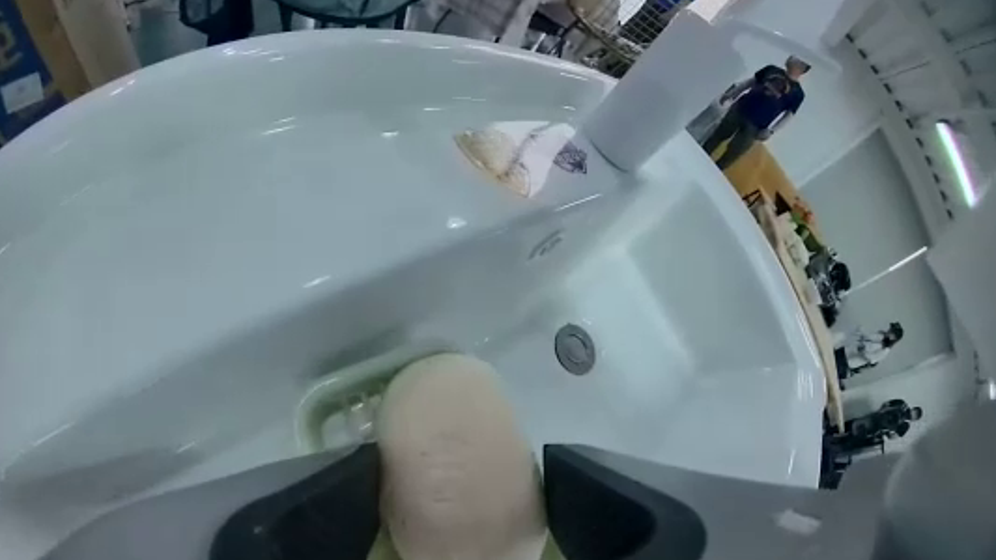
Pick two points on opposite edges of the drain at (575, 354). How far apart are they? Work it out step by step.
Physical size ≈ 5.8 cm
Edges: (575, 325), (575, 374)
Apparent size = 374 − 325 = 49 px
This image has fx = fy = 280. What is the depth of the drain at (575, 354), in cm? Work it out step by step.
Depth = focal length × physical size / apparent size = 280 × 5.8 / 49 = 33.1 cm
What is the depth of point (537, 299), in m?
0.321
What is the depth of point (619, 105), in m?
0.157
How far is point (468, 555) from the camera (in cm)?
6.9
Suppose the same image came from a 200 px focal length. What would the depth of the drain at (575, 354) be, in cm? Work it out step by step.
Depth = focal length × physical size / apparent size = 200 × 5.8 / 49 = 23.7 cm
